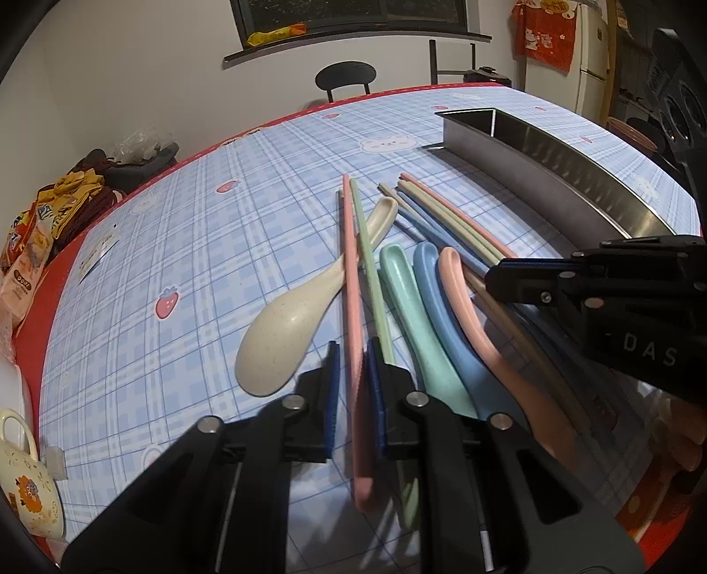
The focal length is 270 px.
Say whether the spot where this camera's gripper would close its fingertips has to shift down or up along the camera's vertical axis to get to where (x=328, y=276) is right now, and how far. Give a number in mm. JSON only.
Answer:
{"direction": "up", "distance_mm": 39}

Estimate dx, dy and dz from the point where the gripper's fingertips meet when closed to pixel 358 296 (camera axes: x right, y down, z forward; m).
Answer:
(0.003, -0.027, 0.016)

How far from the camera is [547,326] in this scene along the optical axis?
0.379ft

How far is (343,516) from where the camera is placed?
8.3 cm

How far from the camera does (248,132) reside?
0.413 meters

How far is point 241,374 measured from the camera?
125mm

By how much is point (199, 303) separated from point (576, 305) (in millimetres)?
209

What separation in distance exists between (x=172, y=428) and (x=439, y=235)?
20.3cm

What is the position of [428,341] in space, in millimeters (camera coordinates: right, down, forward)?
(36, 28, 125)

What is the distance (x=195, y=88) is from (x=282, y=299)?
1.170 meters

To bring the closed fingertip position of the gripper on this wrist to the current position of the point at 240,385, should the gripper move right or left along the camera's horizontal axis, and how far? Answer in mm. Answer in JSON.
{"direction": "left", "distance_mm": 59}

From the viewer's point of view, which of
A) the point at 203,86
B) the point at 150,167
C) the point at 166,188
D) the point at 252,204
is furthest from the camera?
the point at 203,86

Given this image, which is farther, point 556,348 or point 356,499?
point 556,348

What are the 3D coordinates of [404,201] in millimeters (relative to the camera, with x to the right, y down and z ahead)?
(39, -63, 202)

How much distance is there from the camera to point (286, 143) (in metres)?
0.331

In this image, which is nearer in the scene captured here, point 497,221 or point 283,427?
point 283,427

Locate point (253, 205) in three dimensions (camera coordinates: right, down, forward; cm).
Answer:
(-9.3, -7.3, 23.5)

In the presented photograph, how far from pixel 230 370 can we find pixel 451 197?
20.1 centimetres

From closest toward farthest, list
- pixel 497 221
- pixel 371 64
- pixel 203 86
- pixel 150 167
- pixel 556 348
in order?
pixel 556 348 → pixel 497 221 → pixel 150 167 → pixel 203 86 → pixel 371 64

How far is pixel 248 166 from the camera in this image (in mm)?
301

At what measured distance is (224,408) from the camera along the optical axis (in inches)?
4.72

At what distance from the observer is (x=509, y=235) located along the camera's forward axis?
0.170 meters

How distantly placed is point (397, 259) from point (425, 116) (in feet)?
1.041

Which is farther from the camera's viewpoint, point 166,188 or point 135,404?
point 166,188

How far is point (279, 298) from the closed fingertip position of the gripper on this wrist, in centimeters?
4.8

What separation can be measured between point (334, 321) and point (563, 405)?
0.426 feet

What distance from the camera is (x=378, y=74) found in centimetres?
105.7
